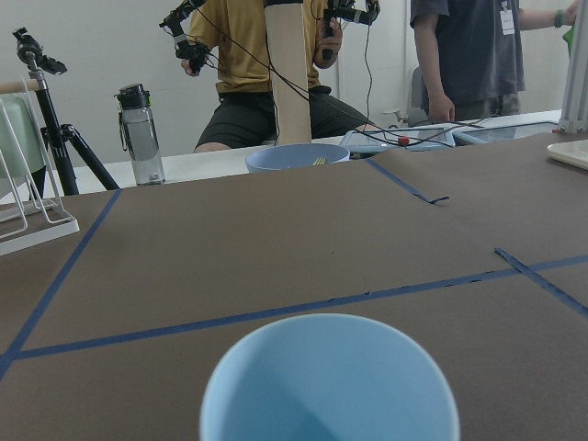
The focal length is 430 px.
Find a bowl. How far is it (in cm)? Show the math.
Position in the image: (287, 156)
Endpoints: (245, 161), (347, 150)
Size in pixels = √((347 − 245)² + (161 − 150)²) = 103 px
Physical size ≈ 19.8 cm
Distance from the camera = focal length × physical size / size in pixels = 430 × 19.8 / 103 = 82.7 cm
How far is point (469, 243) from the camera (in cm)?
40.8
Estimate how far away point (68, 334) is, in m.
0.323
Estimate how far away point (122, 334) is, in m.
0.318
